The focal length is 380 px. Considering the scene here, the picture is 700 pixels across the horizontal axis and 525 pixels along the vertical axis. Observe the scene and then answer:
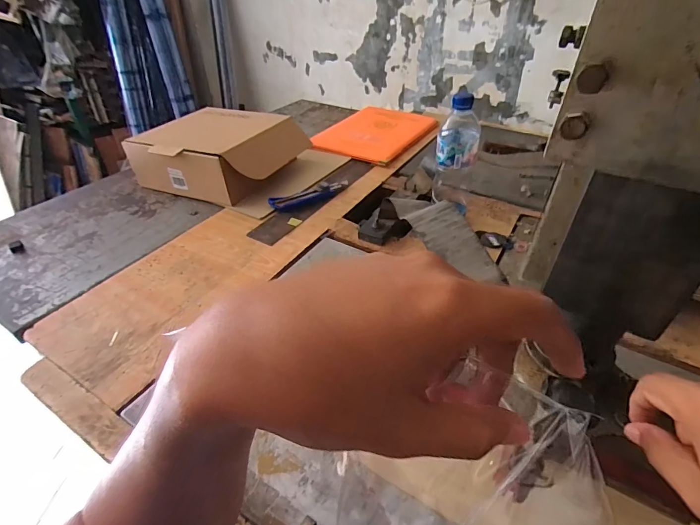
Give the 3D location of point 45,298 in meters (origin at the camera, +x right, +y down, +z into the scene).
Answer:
(-0.451, 0.053, 0.565)

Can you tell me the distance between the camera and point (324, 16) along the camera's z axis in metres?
1.791

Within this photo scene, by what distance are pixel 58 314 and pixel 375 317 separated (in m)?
0.595

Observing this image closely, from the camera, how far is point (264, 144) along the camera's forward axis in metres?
0.790

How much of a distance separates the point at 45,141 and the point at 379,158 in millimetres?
2361

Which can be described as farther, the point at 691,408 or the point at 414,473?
the point at 414,473

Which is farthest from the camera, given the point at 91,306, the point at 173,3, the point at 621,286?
the point at 173,3

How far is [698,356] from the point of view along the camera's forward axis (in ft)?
1.573

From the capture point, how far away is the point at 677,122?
6.59 inches

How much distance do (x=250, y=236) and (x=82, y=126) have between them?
7.234 feet

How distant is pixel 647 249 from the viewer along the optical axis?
0.690ft

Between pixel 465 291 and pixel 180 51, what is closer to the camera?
pixel 465 291

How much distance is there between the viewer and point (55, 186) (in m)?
2.344

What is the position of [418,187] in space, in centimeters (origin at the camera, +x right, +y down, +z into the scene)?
(13.8, -15.0, 76.7)

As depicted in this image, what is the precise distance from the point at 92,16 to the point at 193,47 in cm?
57.0

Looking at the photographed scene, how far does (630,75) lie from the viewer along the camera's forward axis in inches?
6.59

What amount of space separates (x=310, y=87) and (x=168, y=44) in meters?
0.744

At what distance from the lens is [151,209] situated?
0.783 meters

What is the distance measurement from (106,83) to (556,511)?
2.641 meters

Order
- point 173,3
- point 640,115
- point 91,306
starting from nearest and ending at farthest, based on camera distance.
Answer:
point 640,115 → point 91,306 → point 173,3

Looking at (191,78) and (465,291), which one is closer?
(465,291)

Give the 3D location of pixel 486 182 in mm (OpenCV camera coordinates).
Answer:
(306, -180, 856)

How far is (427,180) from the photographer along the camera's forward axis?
2.524ft
